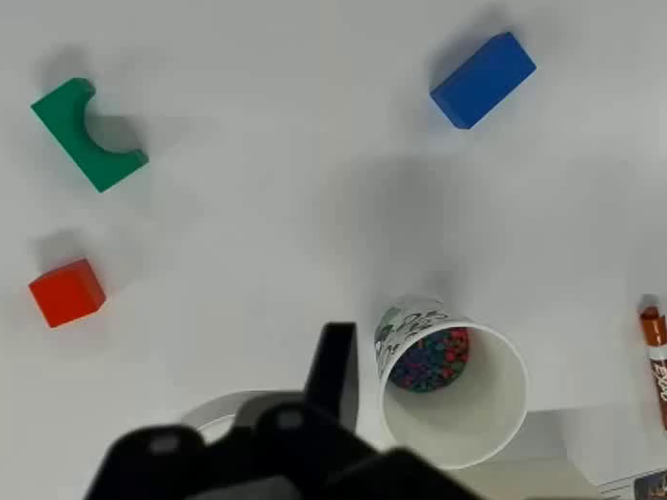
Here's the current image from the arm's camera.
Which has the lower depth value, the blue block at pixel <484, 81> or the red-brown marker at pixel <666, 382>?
blue block
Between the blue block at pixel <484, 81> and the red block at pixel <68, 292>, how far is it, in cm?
28.7
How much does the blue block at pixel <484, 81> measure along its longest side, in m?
0.065
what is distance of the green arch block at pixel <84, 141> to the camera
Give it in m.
0.420
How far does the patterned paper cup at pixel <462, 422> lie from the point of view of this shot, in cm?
44.7
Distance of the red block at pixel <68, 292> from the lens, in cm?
43.3
